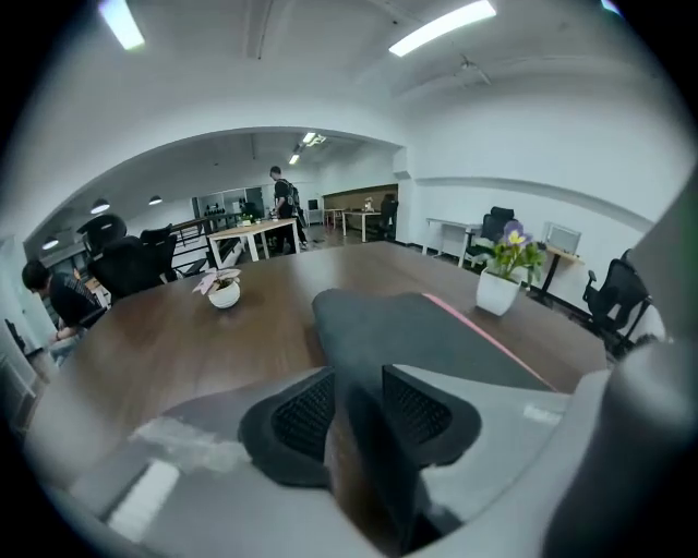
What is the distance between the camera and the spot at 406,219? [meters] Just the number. 3.239
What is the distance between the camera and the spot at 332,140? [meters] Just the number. 3.810
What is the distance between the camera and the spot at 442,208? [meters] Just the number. 2.602
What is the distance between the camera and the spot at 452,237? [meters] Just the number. 2.602
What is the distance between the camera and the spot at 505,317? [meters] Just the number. 0.226
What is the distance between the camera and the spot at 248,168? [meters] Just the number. 4.293
